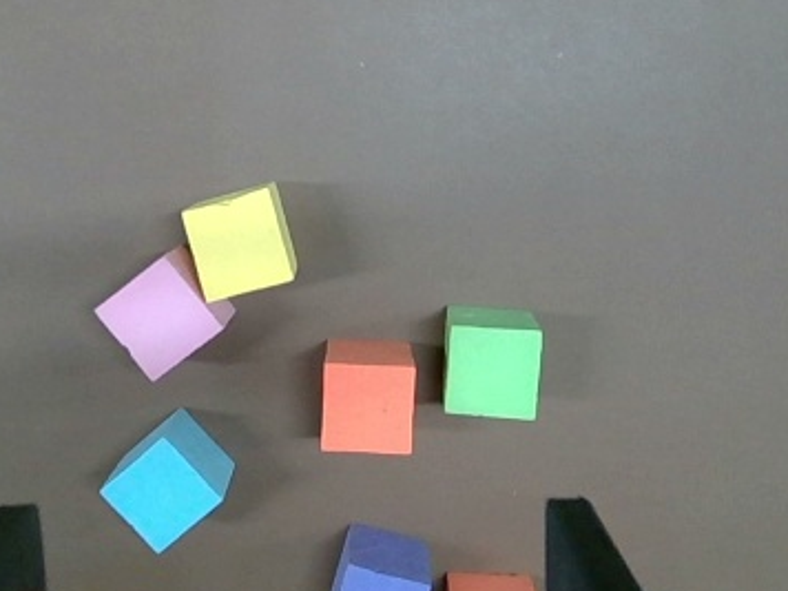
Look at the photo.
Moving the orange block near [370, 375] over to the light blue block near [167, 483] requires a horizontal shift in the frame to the left.
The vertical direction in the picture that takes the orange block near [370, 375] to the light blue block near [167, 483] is down.
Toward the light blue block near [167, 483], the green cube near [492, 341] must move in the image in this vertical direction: down.
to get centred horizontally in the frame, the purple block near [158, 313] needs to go right.
